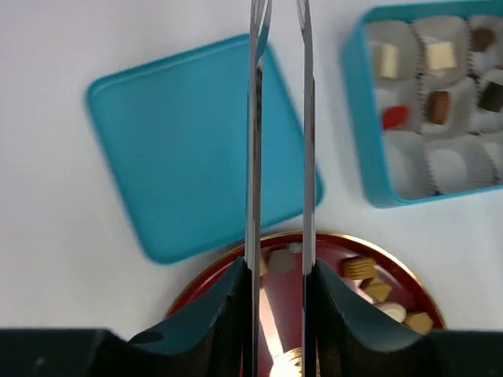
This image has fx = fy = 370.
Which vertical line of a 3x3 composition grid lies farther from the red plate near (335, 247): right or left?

left

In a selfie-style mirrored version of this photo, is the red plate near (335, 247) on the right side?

no

